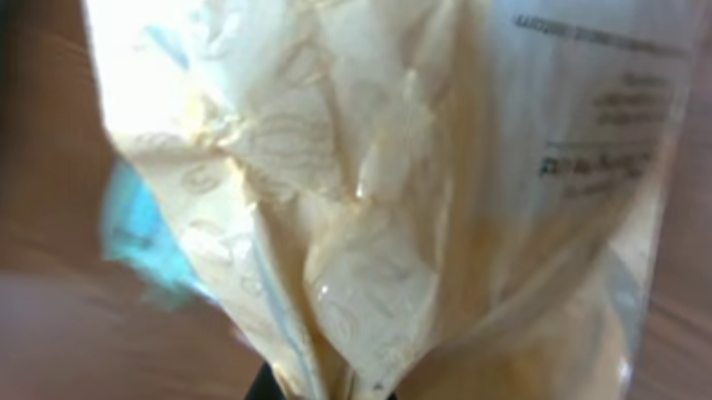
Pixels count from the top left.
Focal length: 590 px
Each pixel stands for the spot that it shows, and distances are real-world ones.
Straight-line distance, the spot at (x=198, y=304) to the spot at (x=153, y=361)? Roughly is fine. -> About 0.06 metres
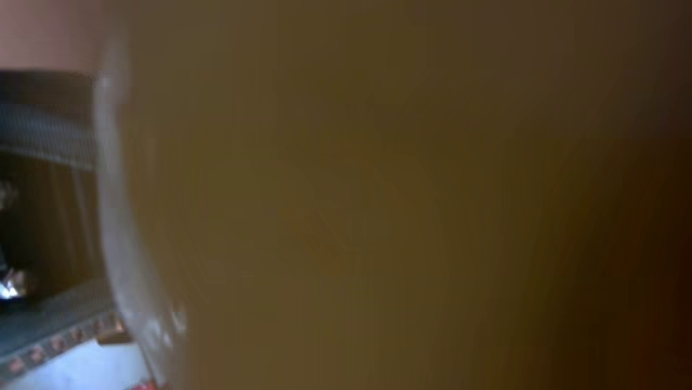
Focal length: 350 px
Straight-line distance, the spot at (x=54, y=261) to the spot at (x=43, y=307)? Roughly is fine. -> About 0.01 metres
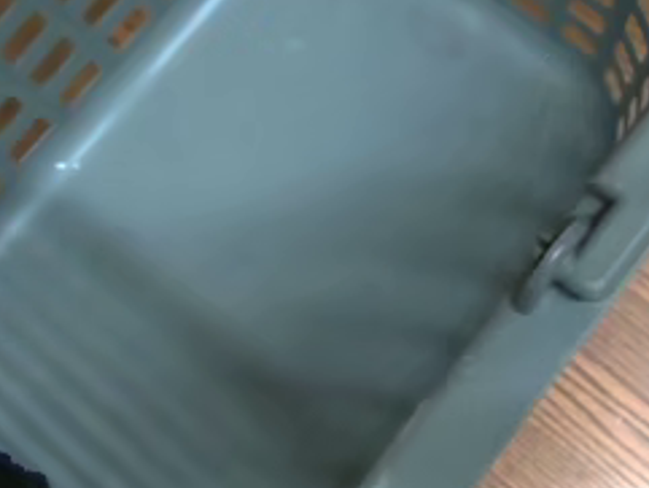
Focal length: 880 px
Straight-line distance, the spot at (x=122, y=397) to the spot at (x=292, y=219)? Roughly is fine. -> About 0.12 metres
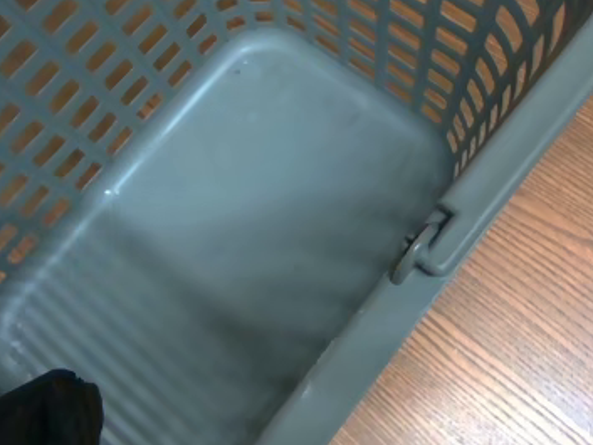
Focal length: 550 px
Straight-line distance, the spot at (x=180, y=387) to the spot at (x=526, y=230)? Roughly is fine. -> About 0.29 metres
